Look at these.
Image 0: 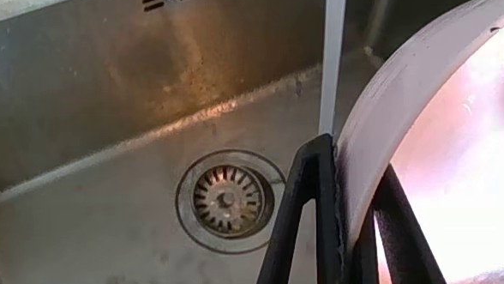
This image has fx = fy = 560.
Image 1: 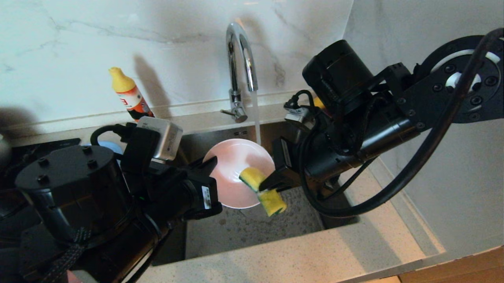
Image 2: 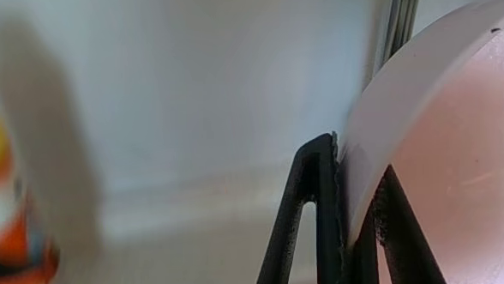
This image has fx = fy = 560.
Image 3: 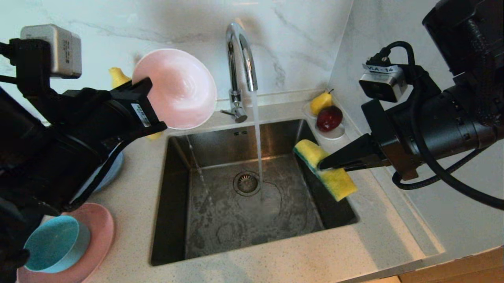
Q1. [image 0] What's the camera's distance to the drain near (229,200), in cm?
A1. 56.9

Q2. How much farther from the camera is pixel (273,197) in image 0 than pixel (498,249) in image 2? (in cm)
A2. 38.6

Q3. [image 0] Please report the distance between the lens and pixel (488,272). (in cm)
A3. 19.3

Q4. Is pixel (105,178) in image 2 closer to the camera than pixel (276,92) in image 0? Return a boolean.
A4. true

